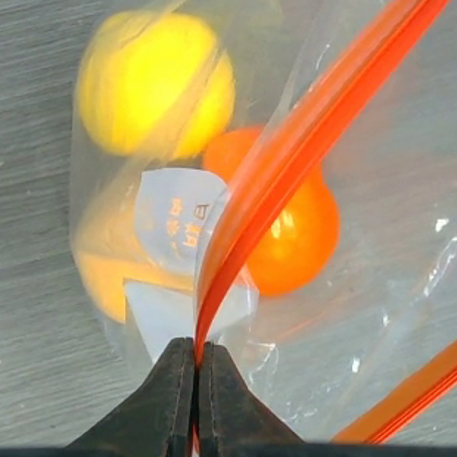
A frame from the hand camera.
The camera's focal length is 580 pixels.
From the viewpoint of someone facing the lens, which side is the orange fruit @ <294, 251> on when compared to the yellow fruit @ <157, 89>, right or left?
Left.
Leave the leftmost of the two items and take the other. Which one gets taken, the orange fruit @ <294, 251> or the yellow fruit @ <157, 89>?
The orange fruit.
